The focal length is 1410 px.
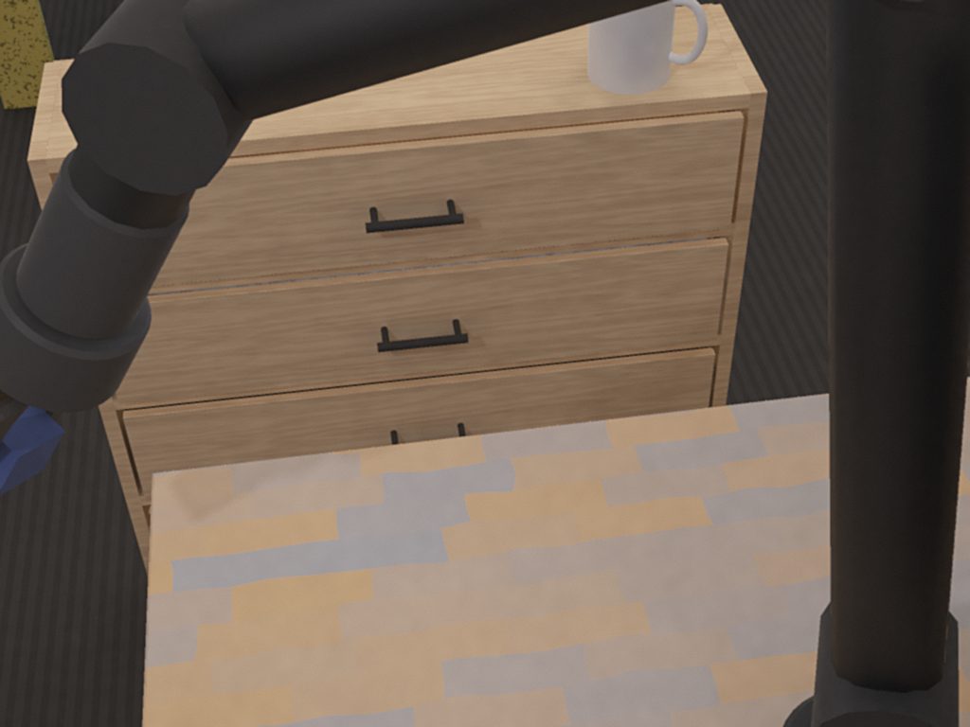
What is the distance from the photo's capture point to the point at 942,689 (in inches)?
27.98

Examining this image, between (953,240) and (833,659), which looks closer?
(953,240)

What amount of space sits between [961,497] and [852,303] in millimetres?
475

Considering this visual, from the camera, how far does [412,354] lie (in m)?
1.61

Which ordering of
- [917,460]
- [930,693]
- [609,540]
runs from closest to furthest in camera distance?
[917,460], [930,693], [609,540]

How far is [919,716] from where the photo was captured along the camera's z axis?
69.3cm

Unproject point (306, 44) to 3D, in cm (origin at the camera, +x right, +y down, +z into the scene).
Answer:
(-6.9, -12.4, 54.7)

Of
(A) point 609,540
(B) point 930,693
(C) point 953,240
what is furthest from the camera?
(A) point 609,540

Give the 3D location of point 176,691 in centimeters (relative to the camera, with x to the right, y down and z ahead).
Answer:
(-19.1, 20.3, 87.3)

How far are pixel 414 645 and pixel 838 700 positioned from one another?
0.29 meters

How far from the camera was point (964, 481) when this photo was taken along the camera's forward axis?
0.99 meters

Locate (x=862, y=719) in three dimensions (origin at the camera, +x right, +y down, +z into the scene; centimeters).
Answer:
(18.8, 17.8, 70.3)

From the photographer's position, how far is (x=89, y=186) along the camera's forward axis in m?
0.63

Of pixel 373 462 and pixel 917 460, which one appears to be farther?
pixel 373 462

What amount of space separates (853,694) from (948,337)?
0.766 ft

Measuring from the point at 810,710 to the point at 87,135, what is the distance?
511mm

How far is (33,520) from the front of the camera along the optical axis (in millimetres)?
2158

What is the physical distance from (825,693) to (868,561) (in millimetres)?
111

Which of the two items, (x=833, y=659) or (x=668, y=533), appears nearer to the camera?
(x=833, y=659)

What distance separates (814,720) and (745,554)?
22.4 centimetres

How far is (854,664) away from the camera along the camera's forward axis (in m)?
0.70

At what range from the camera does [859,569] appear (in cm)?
65.2

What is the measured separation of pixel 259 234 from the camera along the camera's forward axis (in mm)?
1468
